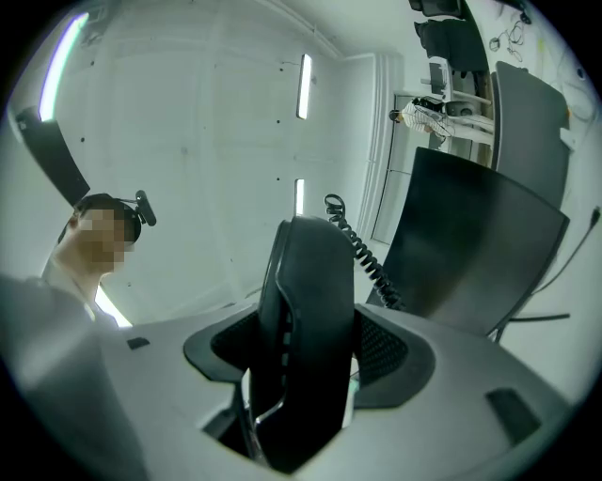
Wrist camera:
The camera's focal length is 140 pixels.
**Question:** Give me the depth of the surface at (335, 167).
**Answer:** 3211mm

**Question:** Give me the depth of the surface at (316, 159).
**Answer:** 3127mm

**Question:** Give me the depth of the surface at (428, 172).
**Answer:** 190mm

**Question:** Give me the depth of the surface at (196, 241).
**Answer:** 1920mm

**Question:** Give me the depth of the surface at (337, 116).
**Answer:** 2614mm

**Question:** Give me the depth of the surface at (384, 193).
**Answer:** 3045mm

